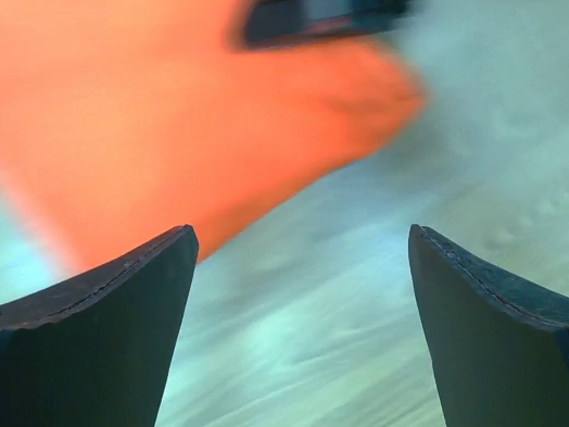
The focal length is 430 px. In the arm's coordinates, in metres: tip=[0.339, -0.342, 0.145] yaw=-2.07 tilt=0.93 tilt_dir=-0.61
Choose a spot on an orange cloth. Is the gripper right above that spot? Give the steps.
Orange cloth: pixel (125, 122)
Where the gripper would land: (279, 218)
Gap right in the image: about -0.098 m
Gap up in the image: about 0.062 m
Image right, in the arm's axes = (cos(yaw), sin(yaw)) = (cos(-2.07), sin(-2.07)) = (-0.479, -0.878)
Image up, in the arm's axes = (-sin(yaw), cos(yaw)) = (0.878, -0.479)
Move = gap right * image right + gap up * image up = -0.098 * (-0.479, -0.878) + 0.062 * (0.878, -0.479) = (0.101, 0.056) m
Goal = tip + move = (0.339, -0.342) + (0.101, 0.056) = (0.440, -0.286) m
Length of the move = sqrt(0.101^2 + 0.056^2) = 0.115 m
Lined up (within 0.02 m)? 0.115 >= 0.02, so no
